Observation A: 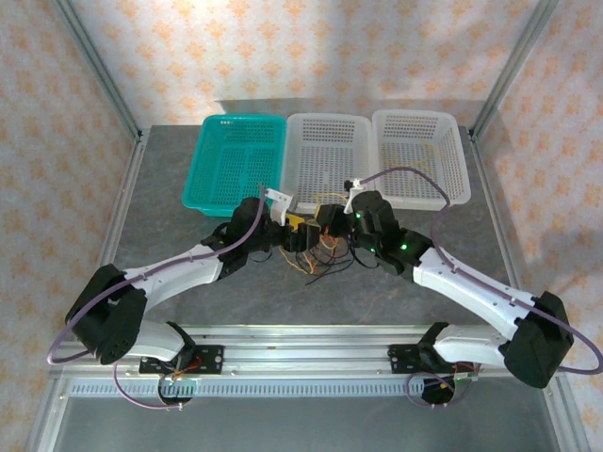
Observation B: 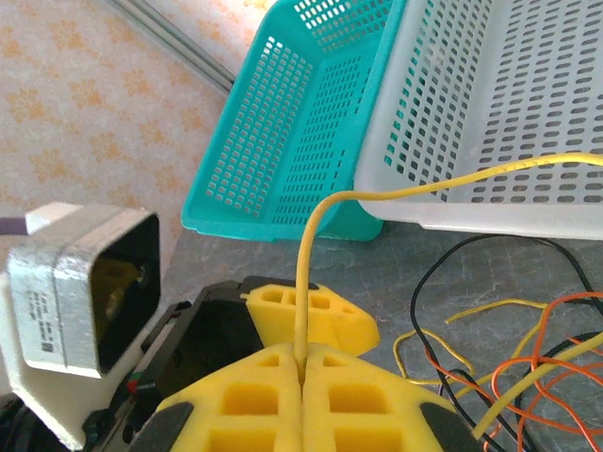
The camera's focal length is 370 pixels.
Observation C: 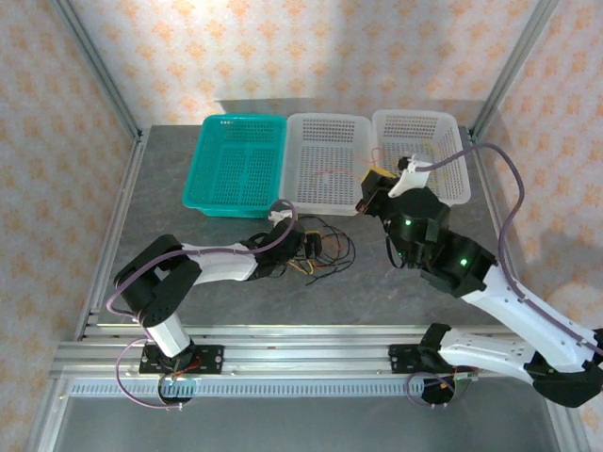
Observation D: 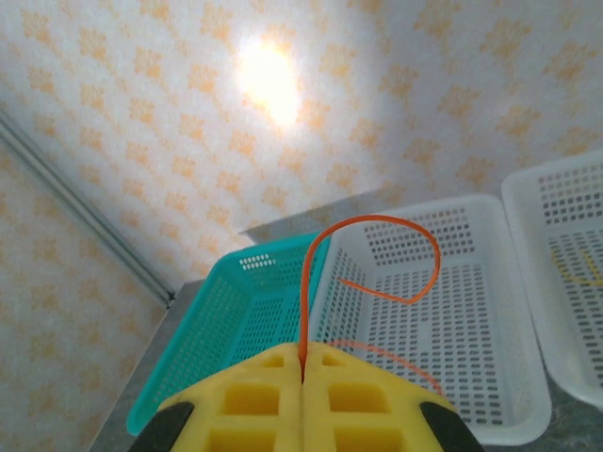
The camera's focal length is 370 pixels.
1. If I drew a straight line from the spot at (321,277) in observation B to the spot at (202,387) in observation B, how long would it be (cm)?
34 cm
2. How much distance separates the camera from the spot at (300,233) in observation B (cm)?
28 cm
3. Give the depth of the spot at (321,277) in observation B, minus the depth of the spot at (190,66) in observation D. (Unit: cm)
-19 cm
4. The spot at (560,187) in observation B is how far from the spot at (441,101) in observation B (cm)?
12 cm
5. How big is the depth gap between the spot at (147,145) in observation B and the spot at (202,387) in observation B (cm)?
64 cm
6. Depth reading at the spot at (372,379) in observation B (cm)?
7 cm
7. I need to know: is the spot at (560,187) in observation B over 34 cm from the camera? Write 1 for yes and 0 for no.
0
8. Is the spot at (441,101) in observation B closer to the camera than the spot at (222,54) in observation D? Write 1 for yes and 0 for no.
1
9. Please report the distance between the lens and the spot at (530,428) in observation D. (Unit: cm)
30 cm
